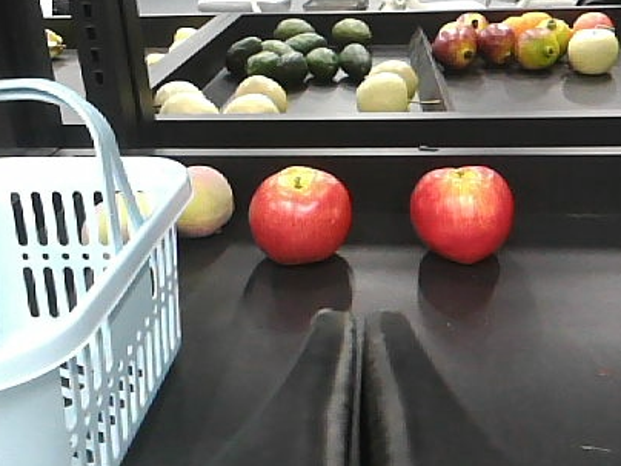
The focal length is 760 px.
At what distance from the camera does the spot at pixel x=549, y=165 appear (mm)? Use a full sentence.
The spot at pixel x=549, y=165 appears at a camera distance of 784 mm.
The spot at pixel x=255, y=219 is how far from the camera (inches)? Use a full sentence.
The camera sees the spot at pixel x=255, y=219 at a depth of 28.3 in.
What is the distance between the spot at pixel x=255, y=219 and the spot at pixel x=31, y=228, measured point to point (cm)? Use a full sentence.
The real-world distance between the spot at pixel x=255, y=219 and the spot at pixel x=31, y=228 is approximately 19.5 cm.
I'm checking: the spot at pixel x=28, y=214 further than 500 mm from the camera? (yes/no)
yes
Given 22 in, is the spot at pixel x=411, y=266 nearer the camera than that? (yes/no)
no
